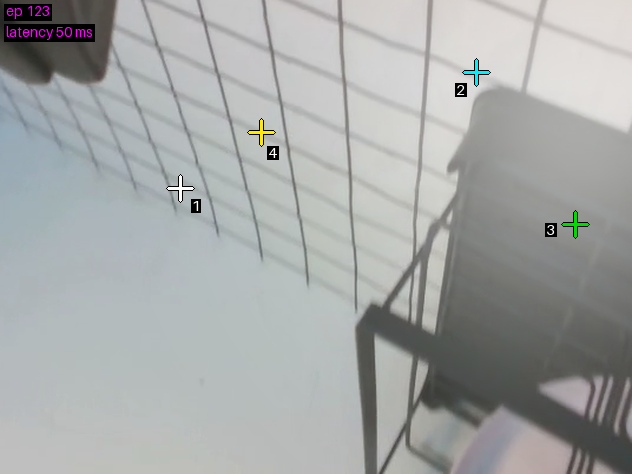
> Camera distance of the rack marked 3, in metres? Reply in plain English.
I'd estimate 0.309 m.
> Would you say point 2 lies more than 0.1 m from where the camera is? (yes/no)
Yes
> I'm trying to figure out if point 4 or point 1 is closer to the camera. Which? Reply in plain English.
point 4
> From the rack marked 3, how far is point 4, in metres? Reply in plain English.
approx 0.198 m
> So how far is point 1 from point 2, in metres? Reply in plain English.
roughly 0.305 m
